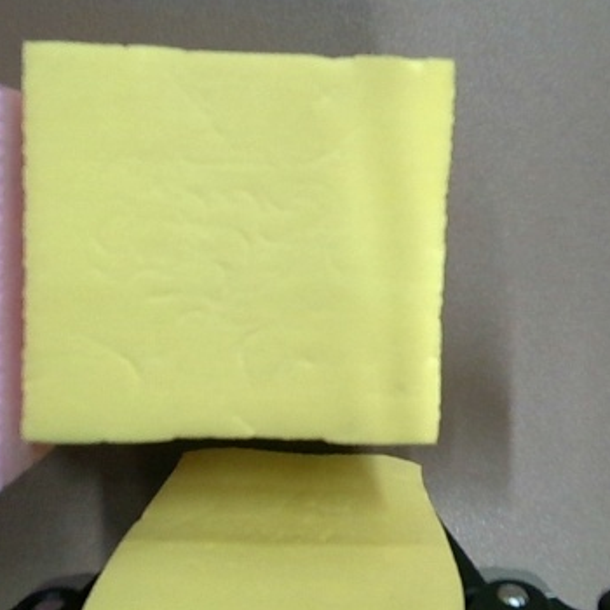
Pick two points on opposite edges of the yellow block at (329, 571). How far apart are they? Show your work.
Actual span ≈ 5.6 cm
Edges: (103, 571), (457, 571)
Span in the image = 457 − 103 = 354 px
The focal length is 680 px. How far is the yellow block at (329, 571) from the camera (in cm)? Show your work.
Distance from the camera = focal length × actual span ÷ span in the image = 680 × 5.6 ÷ 354 = 10.8 cm
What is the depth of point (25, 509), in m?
0.163
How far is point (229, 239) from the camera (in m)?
0.099
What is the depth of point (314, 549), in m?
0.110
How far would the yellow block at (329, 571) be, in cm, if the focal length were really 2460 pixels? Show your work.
Distance from the camera = focal length × actual span ÷ span in the image = 2460 × 5.6 ÷ 354 = 38.9 cm
